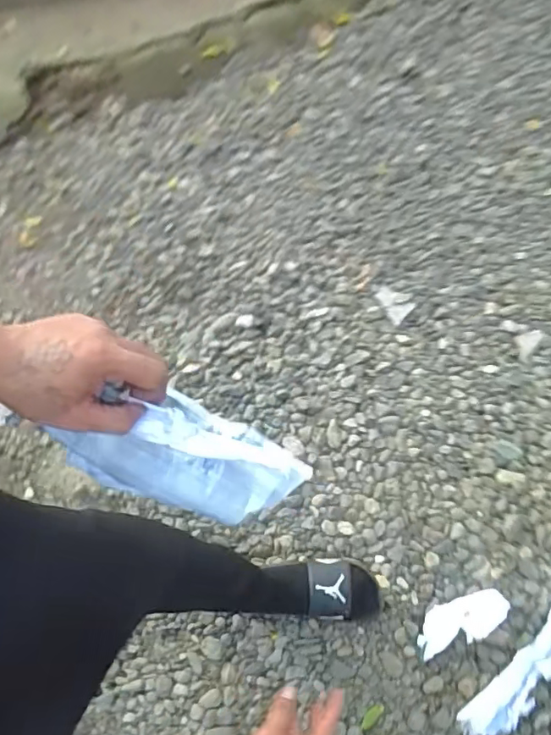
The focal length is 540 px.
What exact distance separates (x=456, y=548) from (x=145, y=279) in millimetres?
962

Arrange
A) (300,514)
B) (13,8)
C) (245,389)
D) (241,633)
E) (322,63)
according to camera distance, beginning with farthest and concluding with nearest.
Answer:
1. (13,8)
2. (322,63)
3. (245,389)
4. (300,514)
5. (241,633)

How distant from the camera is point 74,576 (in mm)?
584

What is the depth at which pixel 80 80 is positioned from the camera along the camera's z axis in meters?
1.83

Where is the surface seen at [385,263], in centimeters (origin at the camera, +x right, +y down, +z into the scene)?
(26.7, -22.6, 130.8)

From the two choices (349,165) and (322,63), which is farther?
(322,63)

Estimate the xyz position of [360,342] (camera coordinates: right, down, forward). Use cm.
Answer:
(19.6, -4.3, 122.3)

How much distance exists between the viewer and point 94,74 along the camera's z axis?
1.82 metres

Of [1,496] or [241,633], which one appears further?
[241,633]

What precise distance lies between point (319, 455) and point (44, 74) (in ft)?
4.12

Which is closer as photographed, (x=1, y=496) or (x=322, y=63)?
(x=1, y=496)

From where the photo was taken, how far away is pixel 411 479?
102.8 centimetres

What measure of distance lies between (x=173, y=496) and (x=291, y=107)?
51.25 inches

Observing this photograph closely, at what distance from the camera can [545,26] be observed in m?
1.62

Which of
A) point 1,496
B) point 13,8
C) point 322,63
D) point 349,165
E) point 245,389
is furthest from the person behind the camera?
point 13,8

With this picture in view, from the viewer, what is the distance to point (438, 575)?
92.1cm

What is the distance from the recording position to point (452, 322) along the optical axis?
3.937 feet

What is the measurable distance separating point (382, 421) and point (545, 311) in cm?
45.6

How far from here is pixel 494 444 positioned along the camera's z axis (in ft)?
3.38

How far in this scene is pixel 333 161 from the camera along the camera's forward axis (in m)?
1.51

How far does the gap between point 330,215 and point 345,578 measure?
2.913ft

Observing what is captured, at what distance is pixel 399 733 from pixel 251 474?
570 millimetres

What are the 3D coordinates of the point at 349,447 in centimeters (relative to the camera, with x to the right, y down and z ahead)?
(15.4, 17.1, 109.0)
